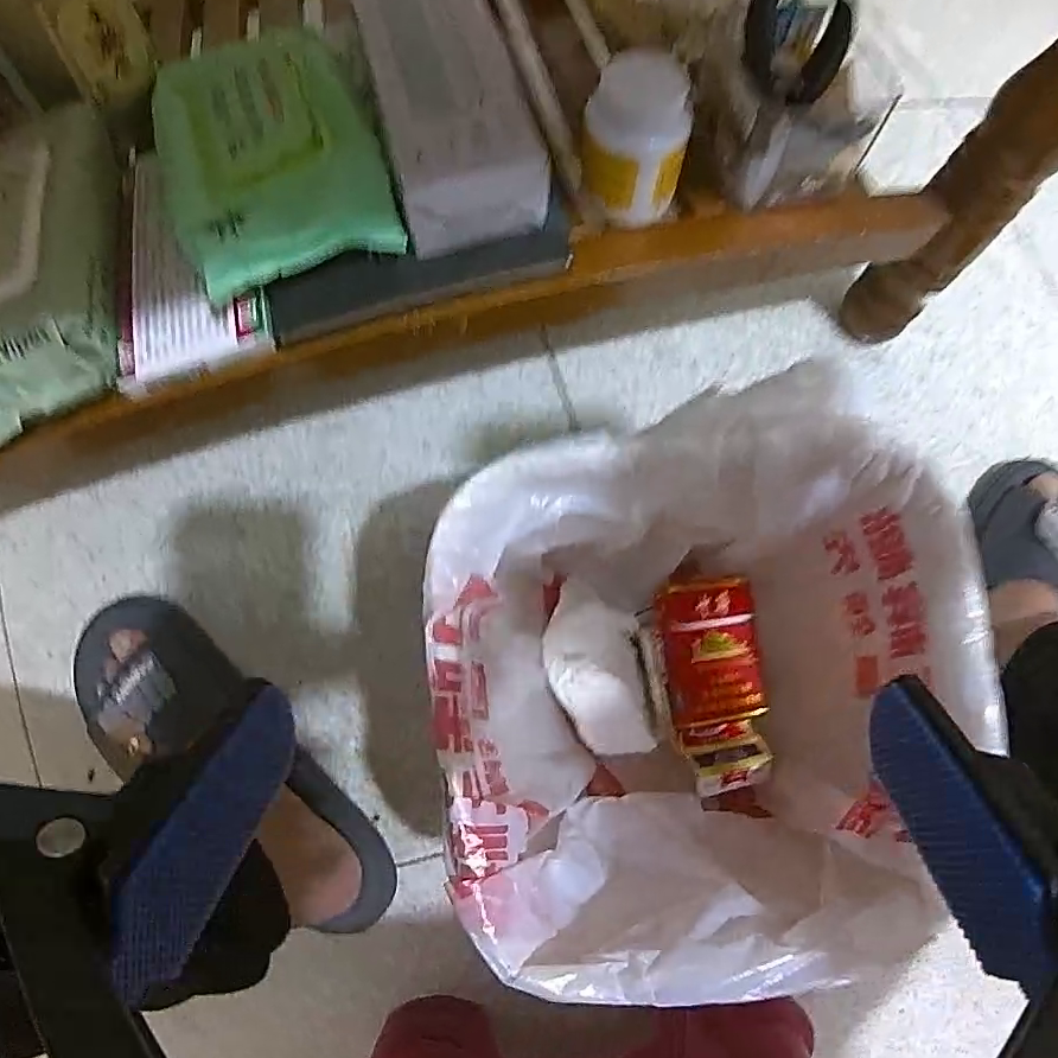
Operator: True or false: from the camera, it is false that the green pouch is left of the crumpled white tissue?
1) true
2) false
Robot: 2
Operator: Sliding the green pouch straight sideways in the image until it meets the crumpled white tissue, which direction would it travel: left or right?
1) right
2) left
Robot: 1
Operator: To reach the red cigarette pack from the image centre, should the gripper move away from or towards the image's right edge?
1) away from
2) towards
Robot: 2
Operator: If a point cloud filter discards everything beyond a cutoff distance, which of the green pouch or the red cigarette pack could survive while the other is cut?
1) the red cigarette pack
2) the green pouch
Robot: 2
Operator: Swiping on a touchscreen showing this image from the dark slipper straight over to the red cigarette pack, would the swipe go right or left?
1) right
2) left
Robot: 1
